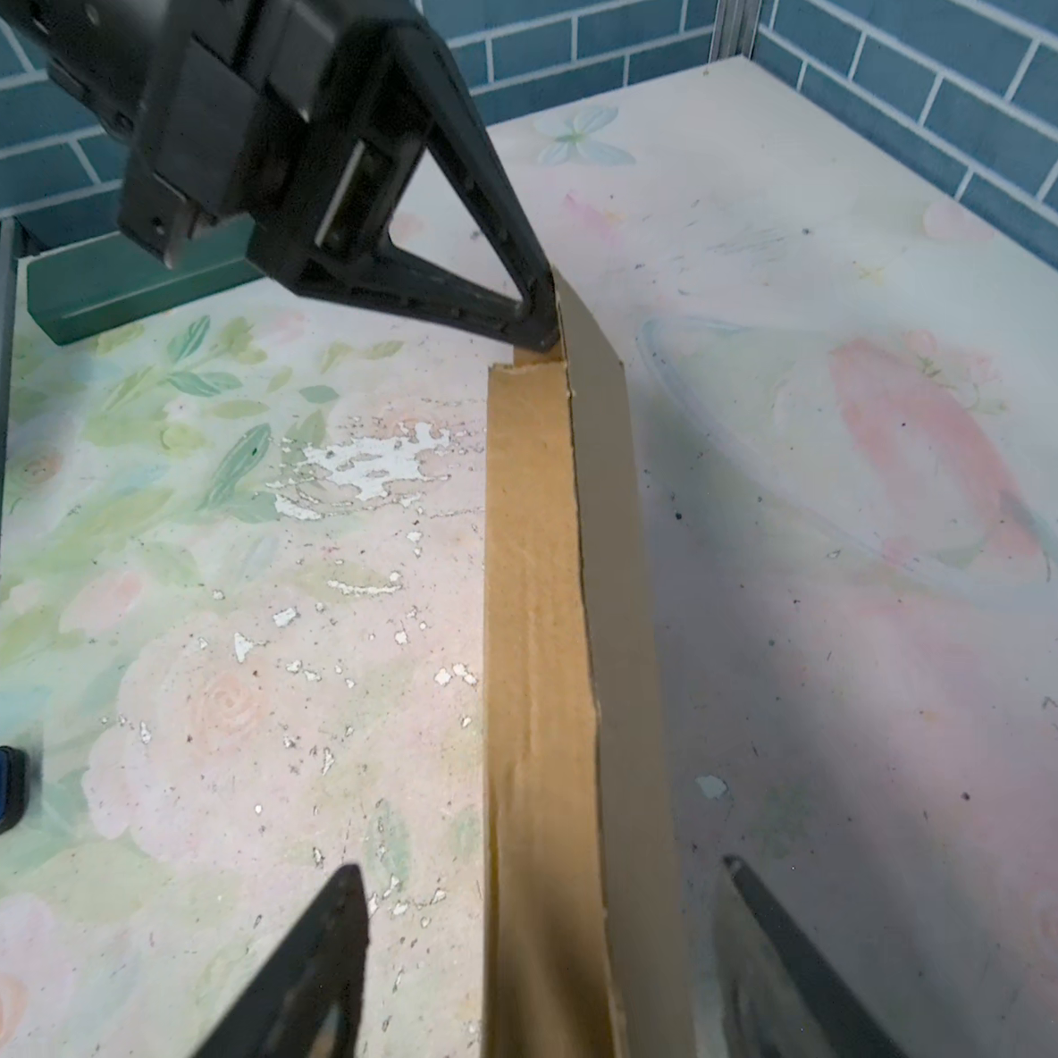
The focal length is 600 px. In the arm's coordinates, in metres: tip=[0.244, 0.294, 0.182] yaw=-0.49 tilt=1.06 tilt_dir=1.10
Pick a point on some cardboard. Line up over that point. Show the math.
Cardboard: pixel (583, 888)
Where the gripper would land: (524, 893)
Error right in the picture ≈ 0.009 m
Error up in the picture ≈ 0.000 m
Picture right, in the arm's axes = (cos(yaw), sin(yaw)) = (cos(-0.49), sin(-0.49)) = (0.882, -0.471)
Picture up, in the arm's axes = (-sin(yaw), cos(yaw)) = (0.471, 0.882)
Move = error right × picture right + error up × picture up = 0.009 × (0.882, -0.471) + 0.000 × (0.471, 0.882) = (0.008, -0.004) m
Target = tip + move = (0.244, 0.294) + (0.008, -0.004) = (0.252, 0.290) m
Distance to move = √(0.008² + (-0.004)²) = 0.009 m
Lined up before the move (within 0.02 m)? 0.009 < 0.02, so yes
